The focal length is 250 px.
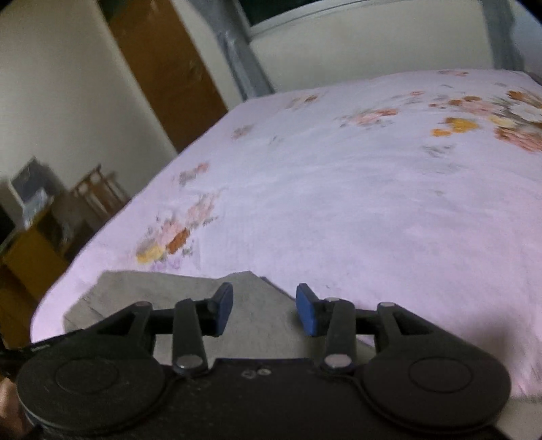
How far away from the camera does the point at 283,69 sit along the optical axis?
139.0cm

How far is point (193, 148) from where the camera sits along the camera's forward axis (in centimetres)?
93.1

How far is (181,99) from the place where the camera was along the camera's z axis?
1864 mm

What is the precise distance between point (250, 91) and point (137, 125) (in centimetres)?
130.8

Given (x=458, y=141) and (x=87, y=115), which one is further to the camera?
(x=87, y=115)

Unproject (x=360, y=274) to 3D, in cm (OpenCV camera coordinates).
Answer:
(9.9, 4.5, 24.9)

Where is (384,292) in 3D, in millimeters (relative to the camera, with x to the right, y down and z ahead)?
(116, 60, 221)

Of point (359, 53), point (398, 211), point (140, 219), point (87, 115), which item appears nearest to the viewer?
point (398, 211)

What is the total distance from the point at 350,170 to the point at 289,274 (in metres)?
0.22

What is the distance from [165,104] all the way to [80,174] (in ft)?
3.24

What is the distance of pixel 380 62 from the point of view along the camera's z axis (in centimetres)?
108.6

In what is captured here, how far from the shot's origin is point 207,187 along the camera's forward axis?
1.960 feet

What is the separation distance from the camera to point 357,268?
0.842 ft

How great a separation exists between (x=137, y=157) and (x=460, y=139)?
2429 millimetres

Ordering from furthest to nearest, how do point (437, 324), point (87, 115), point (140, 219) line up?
point (87, 115), point (140, 219), point (437, 324)

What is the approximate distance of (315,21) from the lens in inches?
42.72

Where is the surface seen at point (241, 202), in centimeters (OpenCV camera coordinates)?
(-4.7, -5.5, 47.1)

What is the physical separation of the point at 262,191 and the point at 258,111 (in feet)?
2.36

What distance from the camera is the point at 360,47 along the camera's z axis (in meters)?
1.08

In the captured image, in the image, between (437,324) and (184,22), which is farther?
(184,22)

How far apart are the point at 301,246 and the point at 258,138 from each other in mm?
508

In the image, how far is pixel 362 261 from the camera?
260 mm

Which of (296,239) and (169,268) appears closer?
(296,239)
